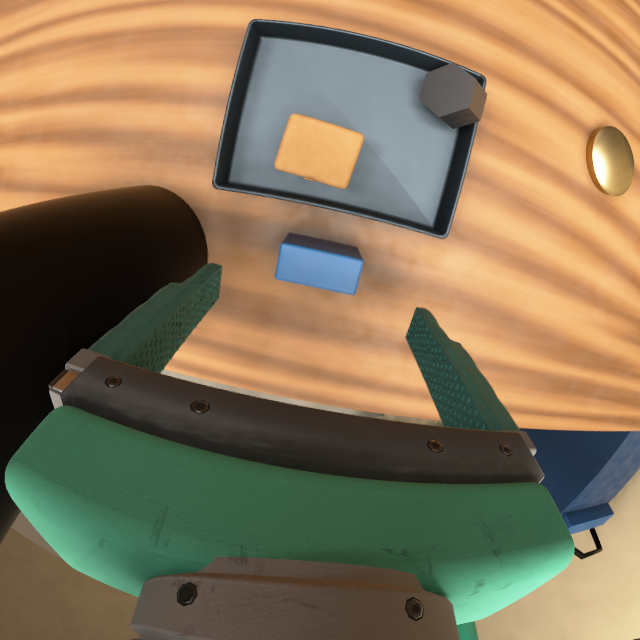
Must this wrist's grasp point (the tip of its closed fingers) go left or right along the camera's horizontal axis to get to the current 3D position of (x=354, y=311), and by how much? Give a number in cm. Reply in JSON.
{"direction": "right", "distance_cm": 3.1}

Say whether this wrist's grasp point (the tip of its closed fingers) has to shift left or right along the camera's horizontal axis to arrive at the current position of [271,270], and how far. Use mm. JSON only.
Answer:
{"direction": "left", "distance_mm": 37}

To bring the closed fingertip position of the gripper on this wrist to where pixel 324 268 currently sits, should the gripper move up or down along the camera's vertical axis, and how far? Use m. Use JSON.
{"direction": "up", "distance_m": 0.022}

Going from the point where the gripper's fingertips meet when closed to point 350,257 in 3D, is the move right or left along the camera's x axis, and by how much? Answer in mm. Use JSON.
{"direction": "right", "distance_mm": 22}

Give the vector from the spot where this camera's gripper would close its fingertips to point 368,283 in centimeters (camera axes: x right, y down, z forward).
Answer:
(4.1, -1.8, 5.1)

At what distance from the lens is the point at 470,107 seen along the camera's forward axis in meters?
0.157

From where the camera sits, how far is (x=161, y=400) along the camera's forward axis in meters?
0.068

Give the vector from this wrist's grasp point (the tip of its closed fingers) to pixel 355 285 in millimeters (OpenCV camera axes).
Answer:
(26, -11, 6)

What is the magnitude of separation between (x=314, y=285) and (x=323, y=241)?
0.135 feet

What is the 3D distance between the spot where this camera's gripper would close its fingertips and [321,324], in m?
0.070

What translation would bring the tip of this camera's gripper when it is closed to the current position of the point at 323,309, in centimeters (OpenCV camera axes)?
(0.5, 0.3, 6.2)

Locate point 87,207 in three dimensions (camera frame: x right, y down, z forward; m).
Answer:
(-0.122, -0.059, 0.131)

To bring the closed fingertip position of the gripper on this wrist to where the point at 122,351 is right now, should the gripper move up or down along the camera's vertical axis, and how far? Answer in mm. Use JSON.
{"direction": "down", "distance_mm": 22}

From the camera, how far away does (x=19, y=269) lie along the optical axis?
7.8cm

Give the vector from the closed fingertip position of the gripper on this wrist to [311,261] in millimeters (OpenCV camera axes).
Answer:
(-4, -26, 0)

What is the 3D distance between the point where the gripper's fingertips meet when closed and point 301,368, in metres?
0.105

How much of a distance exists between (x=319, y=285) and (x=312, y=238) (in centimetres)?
4.4

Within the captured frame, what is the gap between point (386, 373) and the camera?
0.971ft

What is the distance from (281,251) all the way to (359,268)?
0.171ft

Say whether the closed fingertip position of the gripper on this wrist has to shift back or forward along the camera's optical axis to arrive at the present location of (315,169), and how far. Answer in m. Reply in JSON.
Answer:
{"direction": "back", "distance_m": 0.021}
